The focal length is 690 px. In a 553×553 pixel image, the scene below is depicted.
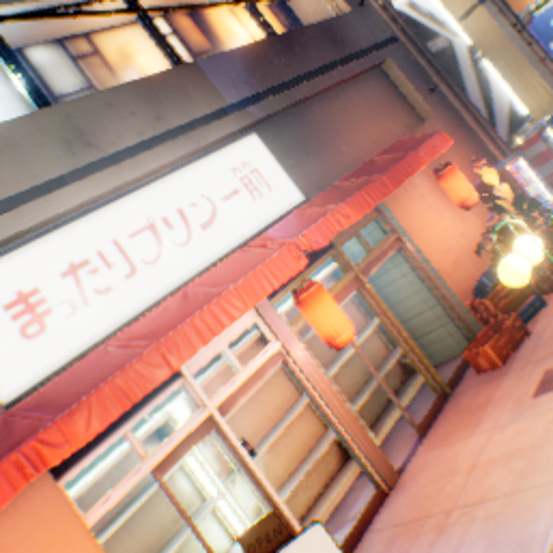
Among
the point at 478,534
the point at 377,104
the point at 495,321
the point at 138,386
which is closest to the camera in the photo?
the point at 138,386

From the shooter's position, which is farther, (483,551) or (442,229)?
(442,229)

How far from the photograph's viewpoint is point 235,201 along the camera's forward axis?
1041 centimetres

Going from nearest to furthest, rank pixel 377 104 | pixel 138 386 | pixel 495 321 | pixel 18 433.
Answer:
pixel 18 433 → pixel 138 386 → pixel 495 321 → pixel 377 104

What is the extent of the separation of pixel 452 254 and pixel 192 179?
5.40 metres

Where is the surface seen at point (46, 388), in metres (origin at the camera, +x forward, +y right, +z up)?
(7.01, -2.30, -1.07)

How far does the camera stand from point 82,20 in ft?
35.3

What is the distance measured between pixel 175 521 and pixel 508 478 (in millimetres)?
4351

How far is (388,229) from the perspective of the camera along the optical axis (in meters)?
12.4

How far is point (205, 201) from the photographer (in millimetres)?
10030

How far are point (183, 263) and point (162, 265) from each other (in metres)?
0.34

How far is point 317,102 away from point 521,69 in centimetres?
995

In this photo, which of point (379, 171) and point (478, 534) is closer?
point (478, 534)

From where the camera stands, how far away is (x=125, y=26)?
11797 millimetres

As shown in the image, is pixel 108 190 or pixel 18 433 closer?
pixel 18 433

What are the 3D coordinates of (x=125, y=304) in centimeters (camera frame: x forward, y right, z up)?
(850, -185, -29)

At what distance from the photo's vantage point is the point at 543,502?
22.9 feet

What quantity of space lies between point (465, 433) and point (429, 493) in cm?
117

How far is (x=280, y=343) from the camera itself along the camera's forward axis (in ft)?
31.6

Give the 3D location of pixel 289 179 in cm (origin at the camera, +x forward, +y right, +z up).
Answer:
(1139, 21, 167)

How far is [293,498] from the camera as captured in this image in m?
10.9

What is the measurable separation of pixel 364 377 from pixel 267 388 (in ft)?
7.36

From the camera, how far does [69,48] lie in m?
10.8
